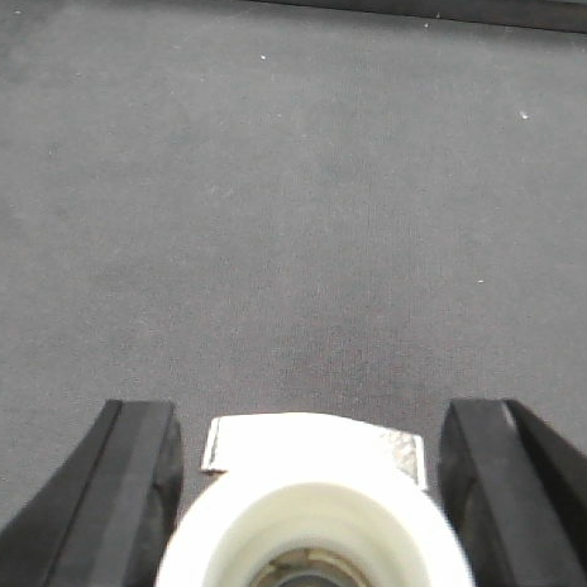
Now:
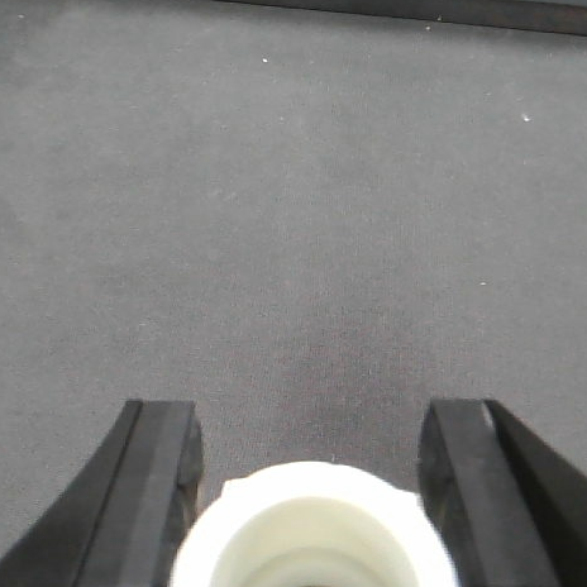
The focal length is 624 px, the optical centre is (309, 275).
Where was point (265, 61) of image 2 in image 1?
[263, 58]
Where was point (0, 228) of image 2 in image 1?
out of view
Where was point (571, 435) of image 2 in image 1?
[568, 433]
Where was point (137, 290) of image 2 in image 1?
[134, 287]
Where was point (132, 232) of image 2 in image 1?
[129, 229]
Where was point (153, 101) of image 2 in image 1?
[151, 98]
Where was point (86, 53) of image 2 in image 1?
[84, 50]
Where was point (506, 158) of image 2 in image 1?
[504, 156]
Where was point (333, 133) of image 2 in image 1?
[331, 130]
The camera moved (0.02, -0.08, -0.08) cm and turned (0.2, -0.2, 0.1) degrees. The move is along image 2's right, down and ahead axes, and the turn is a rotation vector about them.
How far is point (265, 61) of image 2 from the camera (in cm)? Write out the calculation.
Same point in image 1: (263, 58)
Lens distortion: small
With the camera's turn undone = (263, 58) rotated by (-0.2, 0.2, -0.1) degrees = (265, 61)
Disparity in x = 265 - 265 = 0 px, too small to triangulate
Estimated depth ~ 77.0 cm
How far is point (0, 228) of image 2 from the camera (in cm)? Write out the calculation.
Same point in image 1: out of view, so can't triangulate
Estimated depth ~ 58.2 cm
